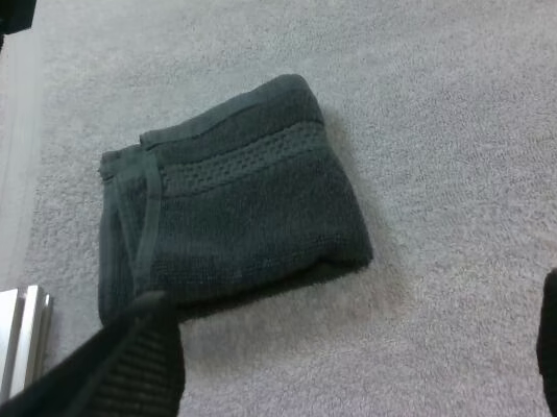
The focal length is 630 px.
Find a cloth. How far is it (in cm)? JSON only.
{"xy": [231, 202], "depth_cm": 35.4}
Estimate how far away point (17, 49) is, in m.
0.550
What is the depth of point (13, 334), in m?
0.348
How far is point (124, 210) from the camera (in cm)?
36.5
